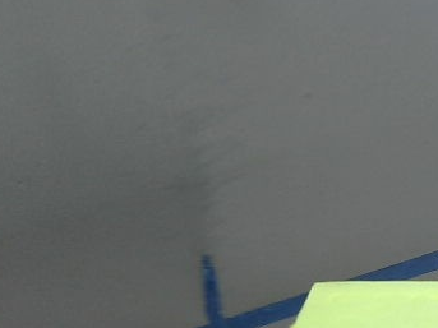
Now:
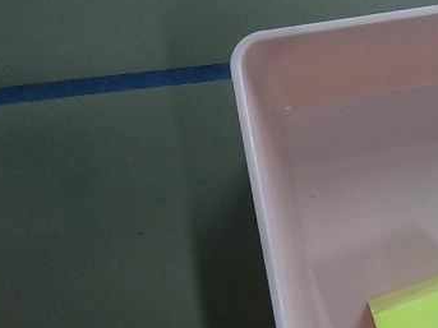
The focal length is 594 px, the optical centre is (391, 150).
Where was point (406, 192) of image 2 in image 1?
out of view
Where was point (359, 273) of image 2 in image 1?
out of view
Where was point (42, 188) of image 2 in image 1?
out of view
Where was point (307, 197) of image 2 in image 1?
out of view
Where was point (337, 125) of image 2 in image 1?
out of view
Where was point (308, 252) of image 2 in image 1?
out of view
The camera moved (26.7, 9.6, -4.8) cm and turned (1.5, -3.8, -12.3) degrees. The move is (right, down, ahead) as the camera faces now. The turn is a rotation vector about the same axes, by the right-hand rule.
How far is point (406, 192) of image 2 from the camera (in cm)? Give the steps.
In image 1: out of view, so can't triangulate
Estimated depth ~ 35.2 cm
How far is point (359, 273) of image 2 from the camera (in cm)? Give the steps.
In image 1: out of view, so can't triangulate
Estimated depth ~ 34.2 cm
